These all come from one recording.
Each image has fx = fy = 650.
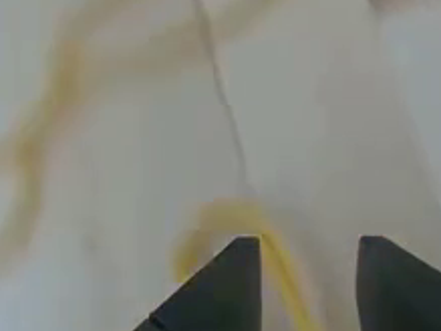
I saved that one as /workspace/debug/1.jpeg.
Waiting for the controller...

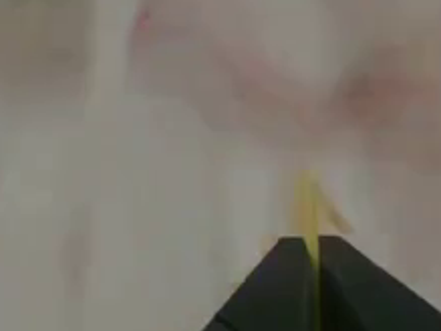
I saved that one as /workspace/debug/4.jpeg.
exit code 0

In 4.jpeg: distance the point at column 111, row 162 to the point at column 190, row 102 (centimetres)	4
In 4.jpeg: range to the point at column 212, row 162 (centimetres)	23
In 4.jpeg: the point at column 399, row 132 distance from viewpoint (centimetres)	23
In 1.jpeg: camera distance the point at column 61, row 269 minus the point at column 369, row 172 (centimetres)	3
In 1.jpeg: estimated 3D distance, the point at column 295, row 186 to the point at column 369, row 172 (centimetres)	2
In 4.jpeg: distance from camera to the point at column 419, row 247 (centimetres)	20
